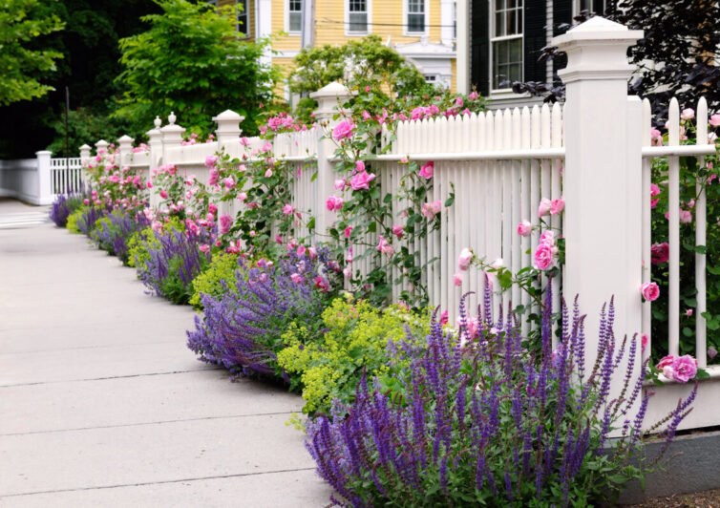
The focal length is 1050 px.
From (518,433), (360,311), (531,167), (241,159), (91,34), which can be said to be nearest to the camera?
(518,433)

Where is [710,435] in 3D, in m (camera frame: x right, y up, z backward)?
(1.42, -0.74, -4.27)

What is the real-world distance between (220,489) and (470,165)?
6.61 ft

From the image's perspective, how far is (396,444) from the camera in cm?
364

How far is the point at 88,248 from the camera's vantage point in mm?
15758

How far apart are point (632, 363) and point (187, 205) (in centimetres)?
871

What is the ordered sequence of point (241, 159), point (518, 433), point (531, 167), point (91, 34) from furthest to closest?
point (91, 34) → point (241, 159) → point (531, 167) → point (518, 433)

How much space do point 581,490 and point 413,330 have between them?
1.53 meters

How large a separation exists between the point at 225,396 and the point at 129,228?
877cm

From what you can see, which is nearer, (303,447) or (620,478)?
(620,478)

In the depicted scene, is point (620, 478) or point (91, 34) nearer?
point (620, 478)

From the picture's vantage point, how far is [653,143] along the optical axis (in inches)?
172

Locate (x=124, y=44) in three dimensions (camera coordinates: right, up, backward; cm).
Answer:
(-459, 409, -2052)

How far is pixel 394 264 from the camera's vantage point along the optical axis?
6.22m

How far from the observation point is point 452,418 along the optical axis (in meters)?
3.76

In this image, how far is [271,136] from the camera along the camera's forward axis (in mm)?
8562

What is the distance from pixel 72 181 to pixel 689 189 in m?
27.9

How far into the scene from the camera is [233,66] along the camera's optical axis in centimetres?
2028

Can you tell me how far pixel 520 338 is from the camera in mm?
4387

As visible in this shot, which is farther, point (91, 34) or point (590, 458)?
point (91, 34)

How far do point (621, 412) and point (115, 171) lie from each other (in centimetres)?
1483

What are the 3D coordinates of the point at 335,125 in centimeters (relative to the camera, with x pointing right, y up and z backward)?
(-16, 87, -710)

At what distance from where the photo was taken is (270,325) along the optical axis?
20.0 feet
